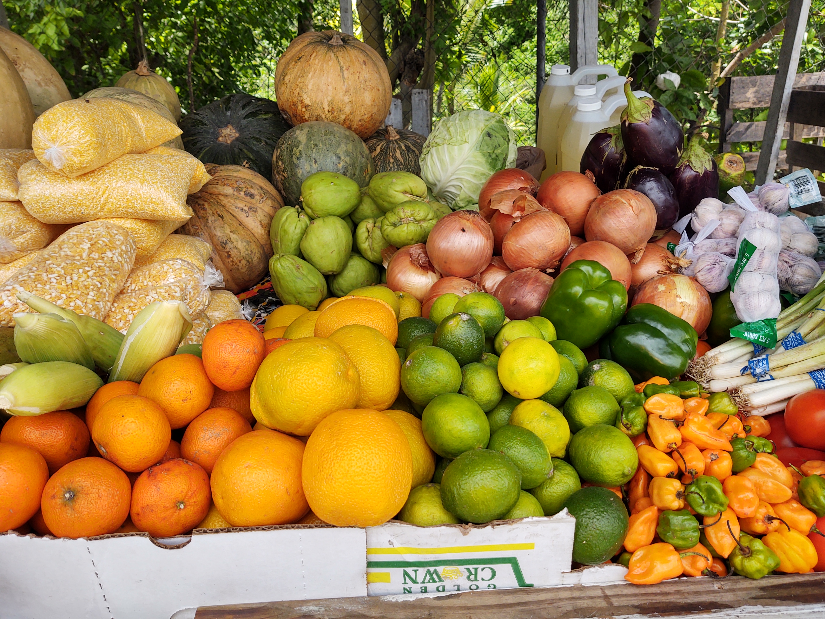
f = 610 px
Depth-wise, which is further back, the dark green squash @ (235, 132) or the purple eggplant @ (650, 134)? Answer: dark green squash
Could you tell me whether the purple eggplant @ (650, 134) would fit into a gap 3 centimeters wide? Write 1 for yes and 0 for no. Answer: 0
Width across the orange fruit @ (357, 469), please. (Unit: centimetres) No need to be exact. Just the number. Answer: 8
